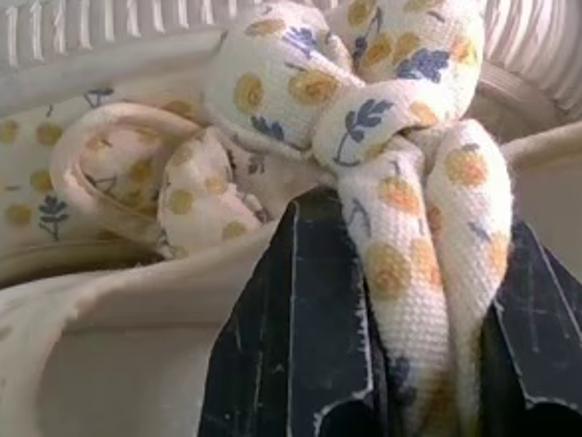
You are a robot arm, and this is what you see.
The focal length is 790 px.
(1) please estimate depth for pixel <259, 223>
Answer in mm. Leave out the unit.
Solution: 129
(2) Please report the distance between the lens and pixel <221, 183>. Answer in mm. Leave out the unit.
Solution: 133
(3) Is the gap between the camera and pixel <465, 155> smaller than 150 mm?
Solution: yes
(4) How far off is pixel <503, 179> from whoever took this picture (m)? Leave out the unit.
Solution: 0.079
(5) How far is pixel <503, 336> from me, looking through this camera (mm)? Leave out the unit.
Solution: 67
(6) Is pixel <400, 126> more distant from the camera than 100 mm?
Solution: no
